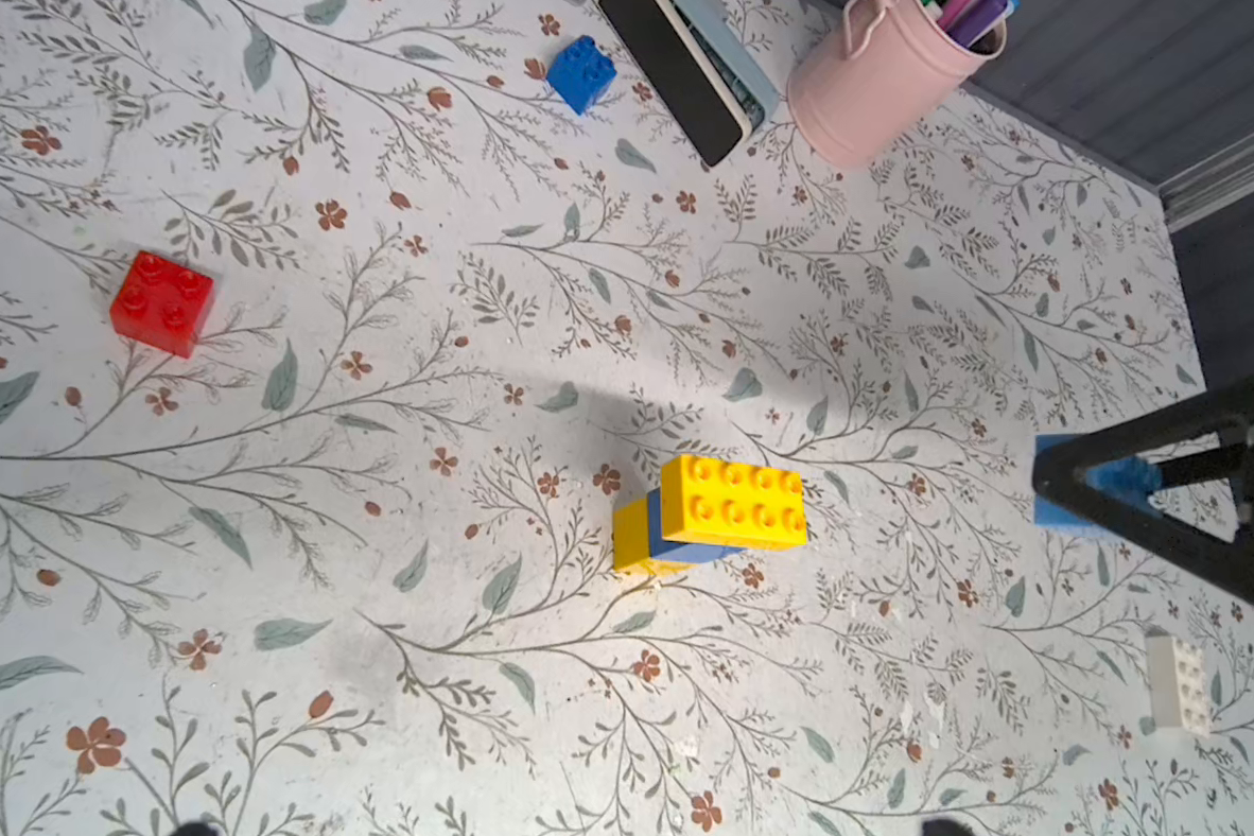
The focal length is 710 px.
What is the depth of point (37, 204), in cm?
31.9
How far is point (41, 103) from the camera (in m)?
0.33
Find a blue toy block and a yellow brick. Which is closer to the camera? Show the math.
Blue toy block: pixel (581, 69), depth ≈ 44.9 cm
Yellow brick: pixel (730, 502), depth ≈ 30.5 cm
Comparison: 30.5 < 44.9
Closer to the camera: yellow brick
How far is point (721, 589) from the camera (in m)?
0.41
